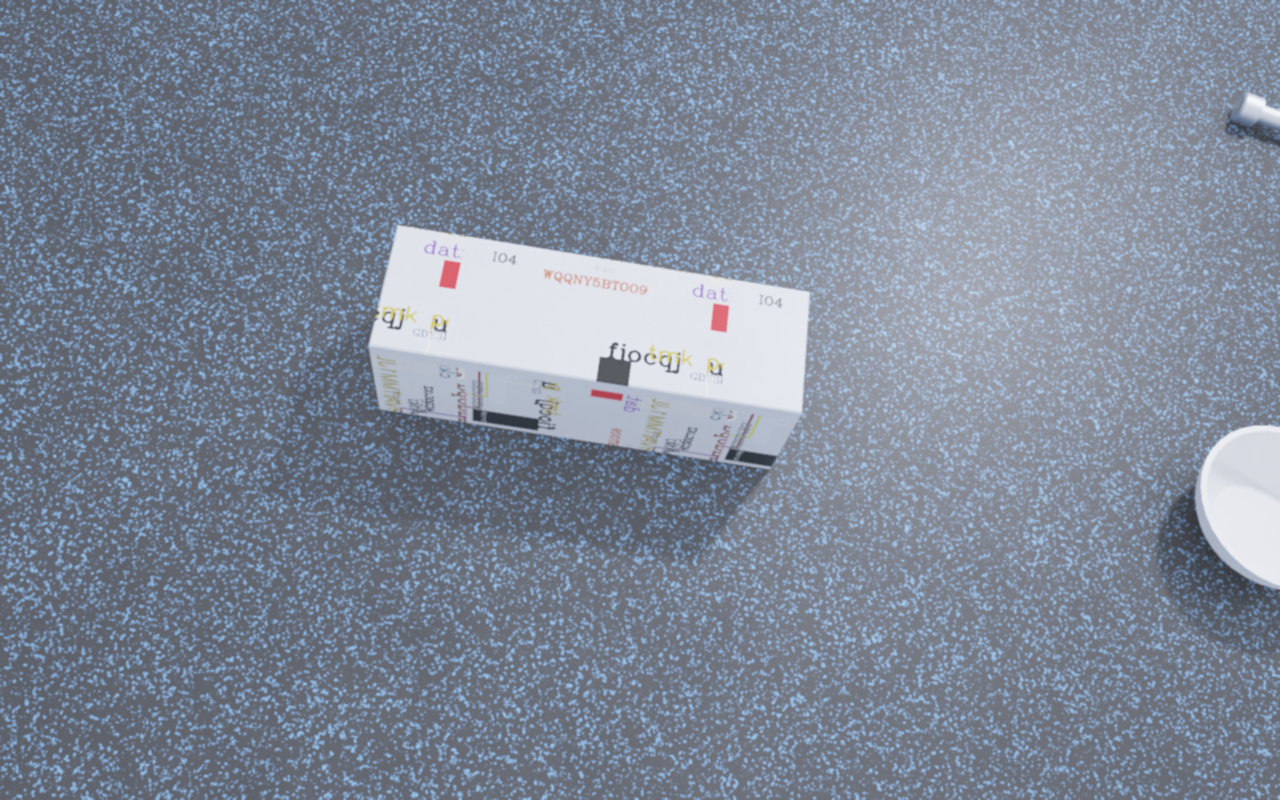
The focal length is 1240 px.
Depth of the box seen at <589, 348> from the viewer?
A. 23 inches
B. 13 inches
A
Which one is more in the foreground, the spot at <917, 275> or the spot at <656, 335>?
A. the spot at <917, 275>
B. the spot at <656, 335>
B
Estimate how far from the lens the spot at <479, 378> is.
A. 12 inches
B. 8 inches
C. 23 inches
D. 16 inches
C
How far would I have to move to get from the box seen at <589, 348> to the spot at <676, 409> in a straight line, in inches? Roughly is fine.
2 inches
